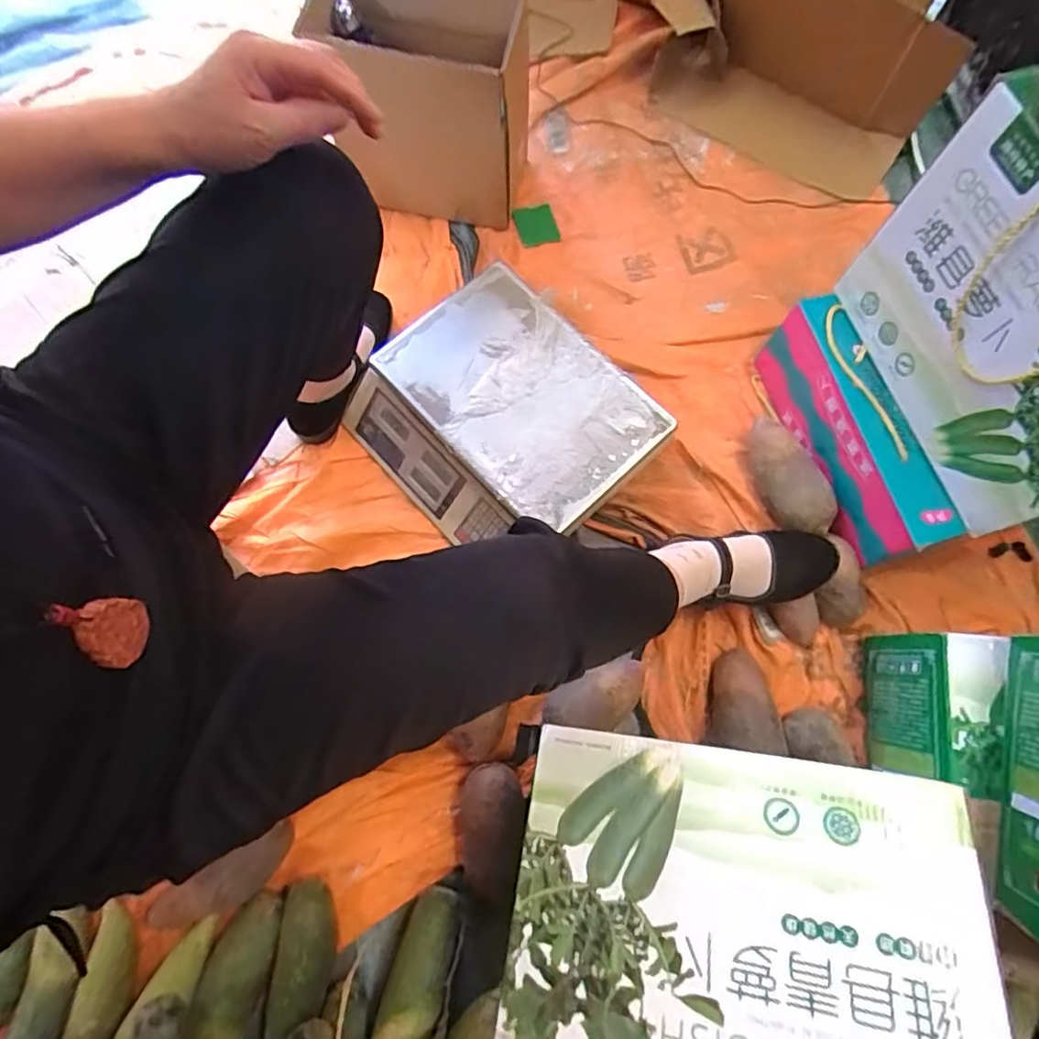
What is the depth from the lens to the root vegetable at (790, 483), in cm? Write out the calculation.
Opposite edges: (754, 423), (825, 534)
Real size parallel to the image plane ≈ 17.3 cm
Size in pixels = √((825 − 754)² + (534 − 423)²) = 132 px
Focal length ≈ 590 px
Distance from the camera = focal length × real size ÷ size in pixels = 590 × 17.3 ÷ 132 = 77.3 cm
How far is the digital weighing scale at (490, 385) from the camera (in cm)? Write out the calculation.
Opposite edges: (408, 326), (593, 512)
Real size parallel to the image plane ≈ 34.8 cm
Size in pixels = √((593 − 408)² + (512 − 326)²) = 262 px
Distance from the camera = focal length × real size ÷ size in pixels = 590 × 34.8 ÷ 262 = 78.4 cm
